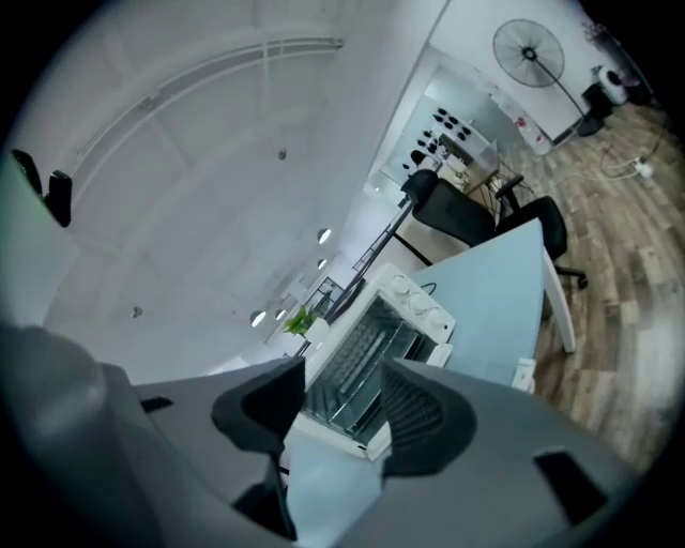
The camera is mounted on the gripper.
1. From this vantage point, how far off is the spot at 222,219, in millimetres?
2394
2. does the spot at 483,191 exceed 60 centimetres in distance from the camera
yes
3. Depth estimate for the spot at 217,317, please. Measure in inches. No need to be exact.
138
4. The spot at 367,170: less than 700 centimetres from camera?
yes
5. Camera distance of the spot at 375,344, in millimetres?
569
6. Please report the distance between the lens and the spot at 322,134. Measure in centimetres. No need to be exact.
275
